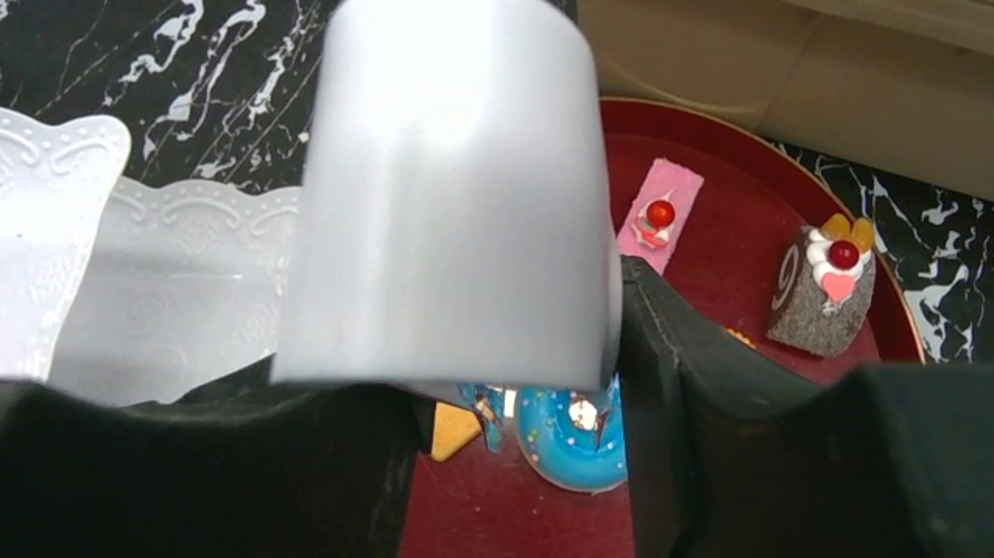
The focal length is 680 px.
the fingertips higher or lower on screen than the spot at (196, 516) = Higher.
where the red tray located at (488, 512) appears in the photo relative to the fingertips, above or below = Below.
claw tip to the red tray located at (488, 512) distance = 0.215 metres.
